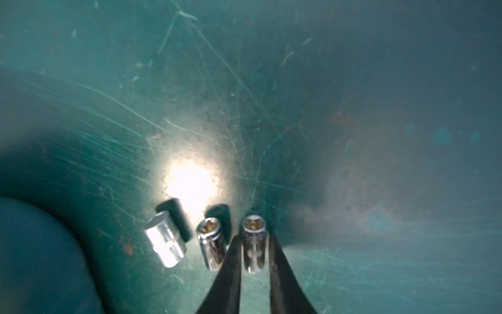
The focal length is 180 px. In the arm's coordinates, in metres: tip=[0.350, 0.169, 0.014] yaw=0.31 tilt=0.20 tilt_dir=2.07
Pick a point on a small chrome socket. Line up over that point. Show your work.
Small chrome socket: pixel (210, 236)
Going straight down, the gripper lands at: (250, 252)
Error right in the picture ≈ -0.019 m
Error up in the picture ≈ 0.017 m
Picture right, in the arm's axes = (cos(yaw), sin(yaw)) = (cos(0.31), sin(0.31)) = (0.952, 0.305)
Picture up, in the arm's axes = (-sin(yaw), cos(yaw)) = (-0.305, 0.952)
Move = error right × picture right + error up × picture up = -0.019 × (0.952, 0.305) + 0.017 × (-0.305, 0.952) = (-0.023, 0.010) m
Goal = tip + move = (0.350, 0.169) + (-0.023, 0.010) = (0.327, 0.179) m
Distance to move = √((-0.023)² + 0.010²) = 0.025 m
Lined up to begin with (within 0.02 m)? 0.025 ≥ 0.02, so no
